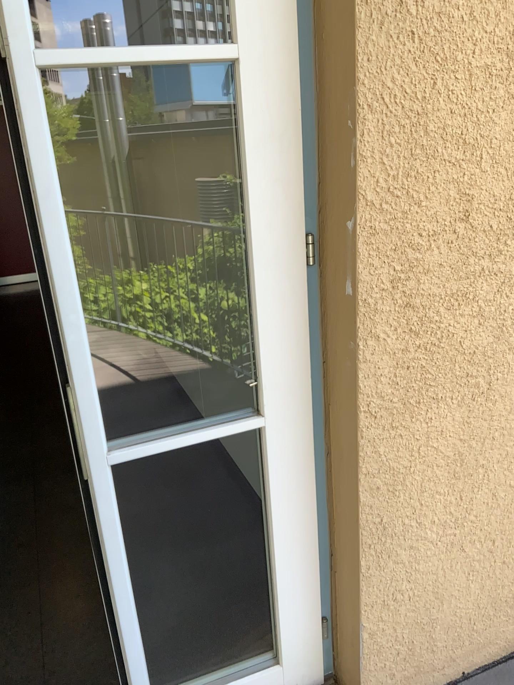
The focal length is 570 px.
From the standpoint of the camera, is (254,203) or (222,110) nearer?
(254,203)

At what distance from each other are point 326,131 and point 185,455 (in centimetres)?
214

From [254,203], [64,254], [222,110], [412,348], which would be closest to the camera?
[64,254]

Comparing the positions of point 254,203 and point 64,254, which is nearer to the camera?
point 64,254

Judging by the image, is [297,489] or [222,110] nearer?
[297,489]

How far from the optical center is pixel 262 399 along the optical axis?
1.34 meters

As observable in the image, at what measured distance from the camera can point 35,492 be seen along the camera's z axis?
279cm

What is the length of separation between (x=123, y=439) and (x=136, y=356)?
3.14 m

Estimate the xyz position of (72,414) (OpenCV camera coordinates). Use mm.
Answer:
(-387, 168, 1208)

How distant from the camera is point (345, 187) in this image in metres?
1.14

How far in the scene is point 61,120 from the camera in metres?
1.04

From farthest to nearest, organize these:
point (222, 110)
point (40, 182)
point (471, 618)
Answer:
point (222, 110) → point (471, 618) → point (40, 182)

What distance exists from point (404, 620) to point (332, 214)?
1.11 m

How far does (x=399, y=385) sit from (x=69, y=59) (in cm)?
93

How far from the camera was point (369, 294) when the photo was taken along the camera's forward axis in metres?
1.17

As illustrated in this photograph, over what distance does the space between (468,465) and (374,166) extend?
806 millimetres

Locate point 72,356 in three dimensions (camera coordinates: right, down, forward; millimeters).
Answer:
(-371, 42, 1157)

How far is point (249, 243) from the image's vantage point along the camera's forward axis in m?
1.22

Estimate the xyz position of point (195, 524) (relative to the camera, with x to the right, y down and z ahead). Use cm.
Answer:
(-26, 80, 242)

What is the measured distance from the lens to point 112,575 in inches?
52.9

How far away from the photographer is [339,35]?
104 centimetres

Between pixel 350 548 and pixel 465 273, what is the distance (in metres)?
0.73

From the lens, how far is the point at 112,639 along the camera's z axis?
58.5 inches
